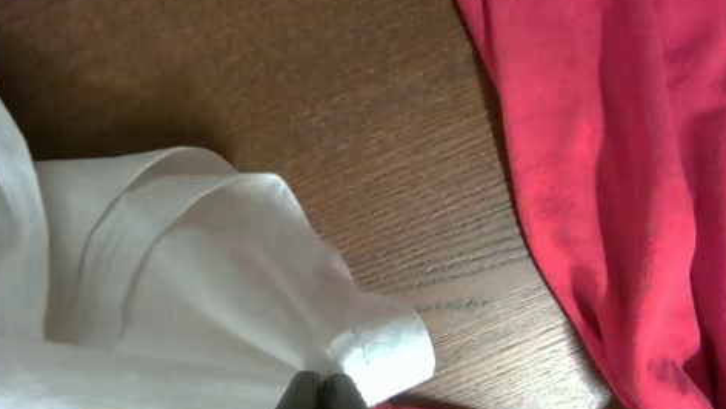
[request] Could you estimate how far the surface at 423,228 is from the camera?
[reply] 20 centimeters
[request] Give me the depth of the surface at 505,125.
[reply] 20 centimeters
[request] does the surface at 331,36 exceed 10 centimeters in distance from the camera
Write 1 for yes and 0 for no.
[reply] 1
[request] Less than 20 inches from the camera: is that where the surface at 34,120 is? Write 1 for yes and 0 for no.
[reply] 1
